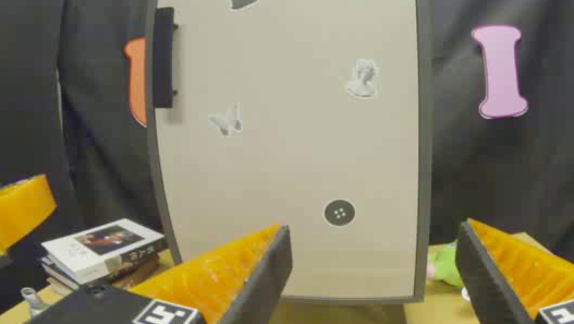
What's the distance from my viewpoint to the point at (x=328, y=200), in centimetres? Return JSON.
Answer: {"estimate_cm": 49.9}
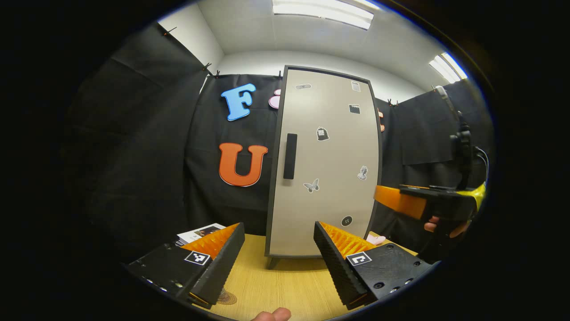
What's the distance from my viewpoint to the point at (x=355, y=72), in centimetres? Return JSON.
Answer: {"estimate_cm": 107.9}
